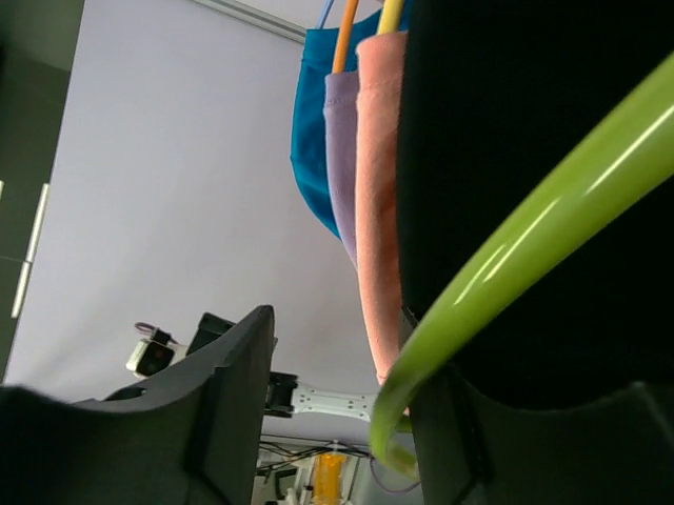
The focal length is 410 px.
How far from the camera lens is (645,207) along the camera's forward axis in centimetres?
15.7

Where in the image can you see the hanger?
(527, 231)

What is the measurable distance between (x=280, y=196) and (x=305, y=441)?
26.51 inches

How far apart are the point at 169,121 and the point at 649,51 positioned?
98.5 cm

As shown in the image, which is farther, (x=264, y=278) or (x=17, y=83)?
(x=17, y=83)

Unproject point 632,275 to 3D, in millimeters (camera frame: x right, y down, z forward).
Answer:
(118, 7, 166)

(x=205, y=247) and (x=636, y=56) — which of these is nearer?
(x=636, y=56)

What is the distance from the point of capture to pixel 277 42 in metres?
1.00

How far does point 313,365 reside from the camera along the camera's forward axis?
1.12 meters

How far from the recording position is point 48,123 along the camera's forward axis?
87.05 inches

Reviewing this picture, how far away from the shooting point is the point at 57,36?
214.4 centimetres

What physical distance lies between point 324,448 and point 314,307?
0.40m

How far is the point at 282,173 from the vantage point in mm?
1036

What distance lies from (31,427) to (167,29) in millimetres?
1109

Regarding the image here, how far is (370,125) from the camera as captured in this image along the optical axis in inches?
6.62

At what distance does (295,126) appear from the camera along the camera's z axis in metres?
0.40

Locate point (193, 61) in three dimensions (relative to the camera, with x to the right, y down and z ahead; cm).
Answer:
(-34.5, -45.7, 95.5)
